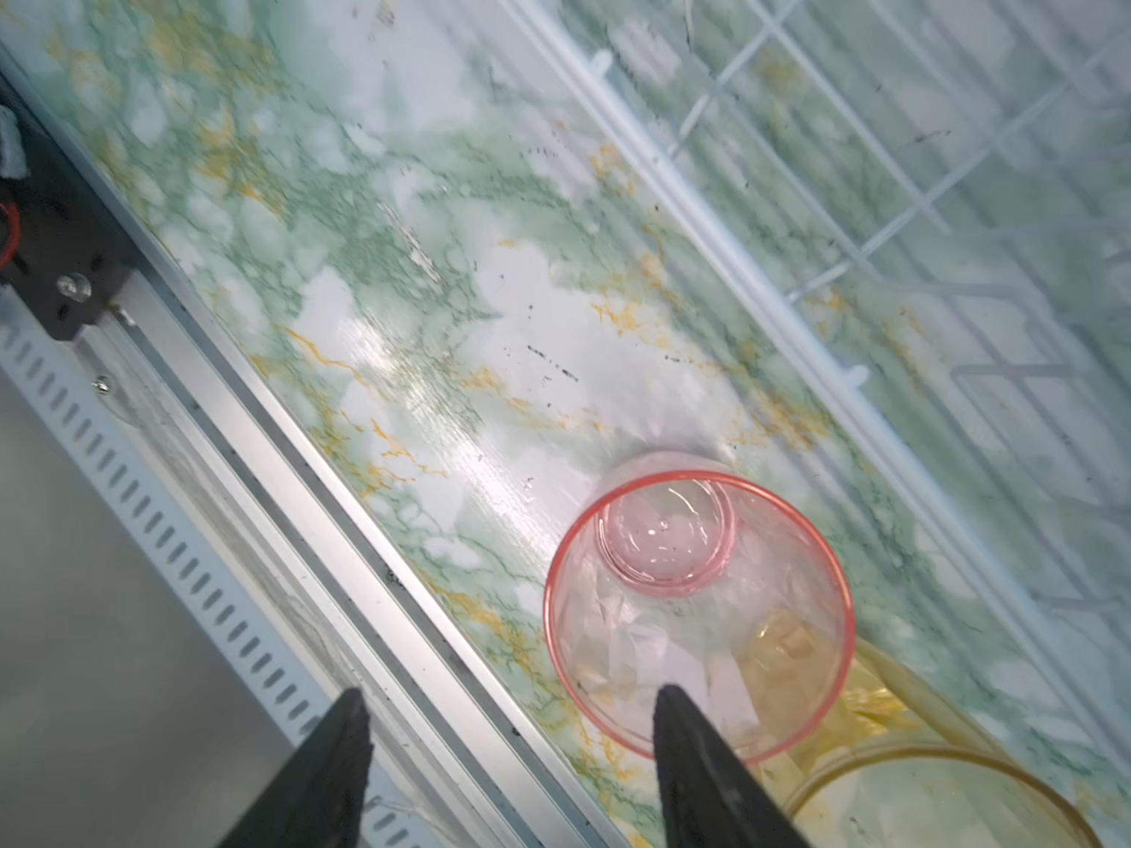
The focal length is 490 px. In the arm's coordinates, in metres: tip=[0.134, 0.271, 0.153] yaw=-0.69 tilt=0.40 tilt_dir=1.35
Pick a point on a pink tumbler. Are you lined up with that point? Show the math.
Pink tumbler: pixel (697, 615)
Spot straight below the gripper: (562, 507)
Error right in the image ≈ 0.061 m
Error up in the image ≈ -0.046 m
Image right, in the arm's axes = (cos(yaw), sin(yaw)) = (cos(-0.69), sin(-0.69)) = (0.771, -0.637)
Image up, in the arm's axes = (-sin(yaw), cos(yaw)) = (0.637, 0.771)
Move = error right · image right + error up · image up = 0.061 · (0.771, -0.637) + (-0.046) · (0.637, 0.771) = (0.018, -0.074) m
Target = tip + move = (0.134, 0.271) + (0.018, -0.074) = (0.152, 0.197) m
Length of the move = √(0.018² + (-0.074)²) = 0.076 m
Lined up (within 0.02 m)? 0.076 ≥ 0.02, so no
